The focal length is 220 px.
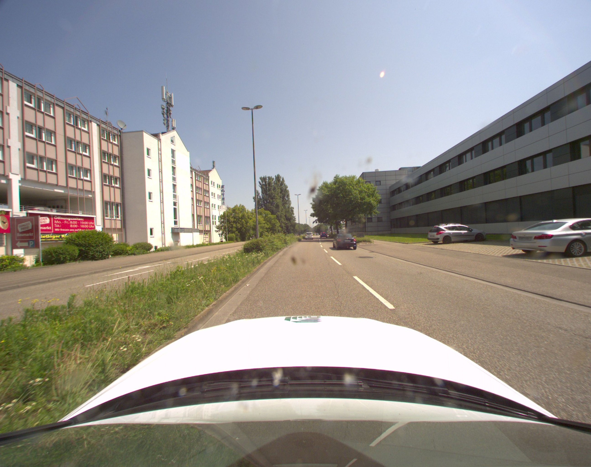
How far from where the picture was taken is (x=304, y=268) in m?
9.37

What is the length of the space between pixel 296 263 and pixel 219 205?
55.4 m

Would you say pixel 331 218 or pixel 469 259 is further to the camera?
pixel 331 218

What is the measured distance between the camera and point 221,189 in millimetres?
62720

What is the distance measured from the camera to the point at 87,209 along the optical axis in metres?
26.9

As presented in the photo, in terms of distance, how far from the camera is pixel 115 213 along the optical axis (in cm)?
3001

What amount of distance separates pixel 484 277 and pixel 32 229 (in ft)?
79.4

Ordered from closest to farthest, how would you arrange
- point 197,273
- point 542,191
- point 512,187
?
point 197,273 → point 542,191 → point 512,187

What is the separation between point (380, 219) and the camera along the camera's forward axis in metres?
56.3

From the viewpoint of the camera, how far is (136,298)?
150 inches

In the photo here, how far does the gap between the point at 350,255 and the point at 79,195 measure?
31213 millimetres

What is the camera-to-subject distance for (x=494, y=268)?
25.6 ft

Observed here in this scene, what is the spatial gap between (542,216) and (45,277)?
32922mm

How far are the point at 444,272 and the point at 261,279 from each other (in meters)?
6.43

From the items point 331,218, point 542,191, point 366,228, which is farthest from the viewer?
point 366,228

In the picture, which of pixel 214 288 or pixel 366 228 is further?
pixel 366 228

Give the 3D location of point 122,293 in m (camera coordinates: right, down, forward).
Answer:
(-3.71, 1.27, 4.64)

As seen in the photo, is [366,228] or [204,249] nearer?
[204,249]

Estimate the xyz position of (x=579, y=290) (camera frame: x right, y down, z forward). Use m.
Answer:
(6.39, 1.31, 5.06)

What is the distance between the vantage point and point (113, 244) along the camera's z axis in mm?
18984

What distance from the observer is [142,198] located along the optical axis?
3033 cm

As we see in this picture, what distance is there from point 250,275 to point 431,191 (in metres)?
35.1

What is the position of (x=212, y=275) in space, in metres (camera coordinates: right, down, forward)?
(-2.56, 1.25, 6.53)
